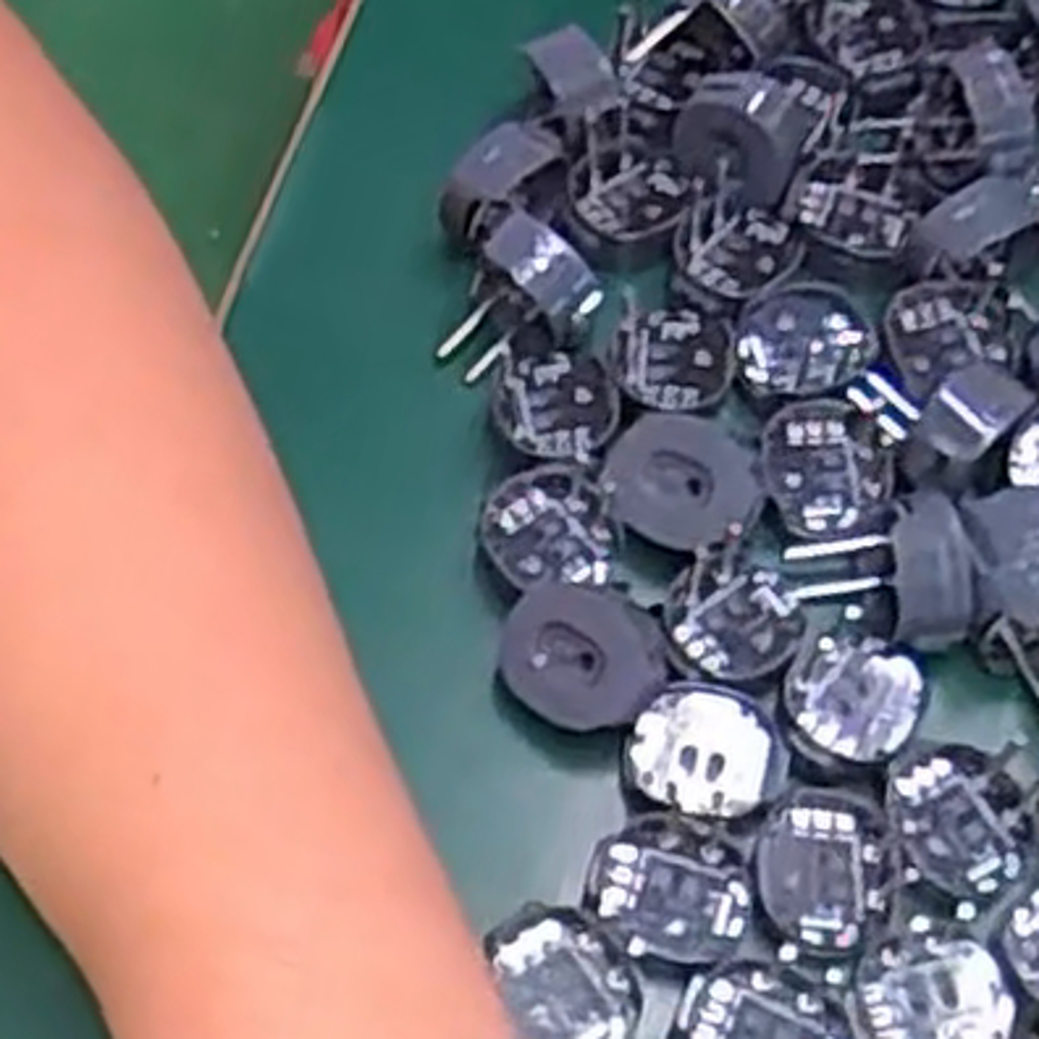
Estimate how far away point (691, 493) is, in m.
0.345
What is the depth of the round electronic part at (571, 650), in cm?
33.3
